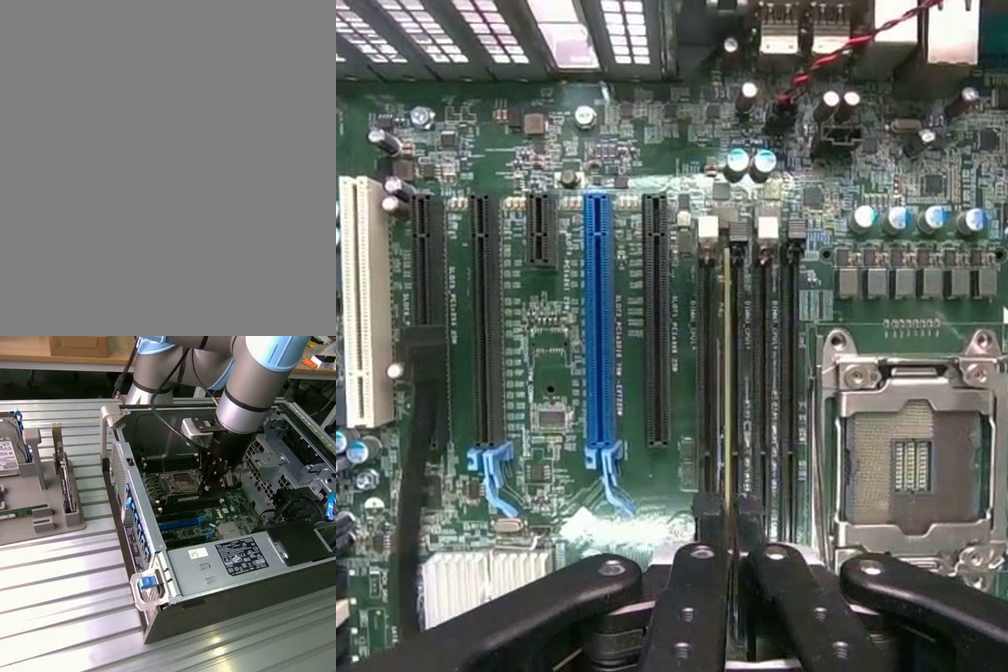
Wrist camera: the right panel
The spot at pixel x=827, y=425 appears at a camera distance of 8.1in.
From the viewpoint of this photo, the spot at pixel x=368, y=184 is 7.6in away.
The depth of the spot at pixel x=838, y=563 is 7.9in.
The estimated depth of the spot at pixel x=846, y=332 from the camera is 8.0in.
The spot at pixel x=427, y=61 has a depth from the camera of 7.5in.
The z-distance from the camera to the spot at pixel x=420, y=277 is 7.9in.
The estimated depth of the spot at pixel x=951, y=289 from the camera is 7.8in.
